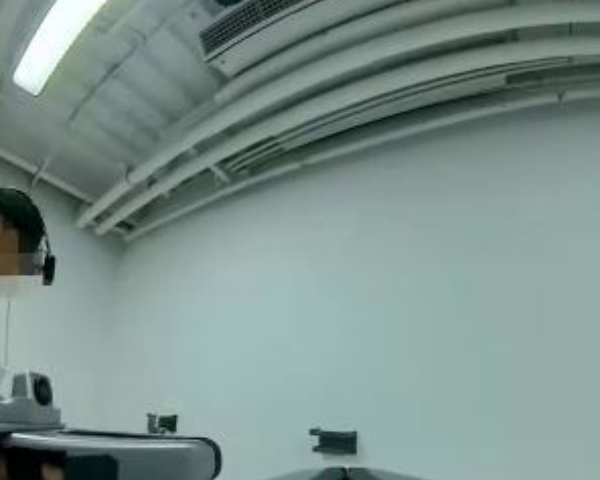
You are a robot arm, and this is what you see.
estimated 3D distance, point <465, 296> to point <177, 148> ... 1.69 m
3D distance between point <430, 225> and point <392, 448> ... 0.94 m
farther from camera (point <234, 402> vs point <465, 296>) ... point <234, 402>
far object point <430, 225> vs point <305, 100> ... point <305, 100>
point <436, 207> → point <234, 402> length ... 1.34 m
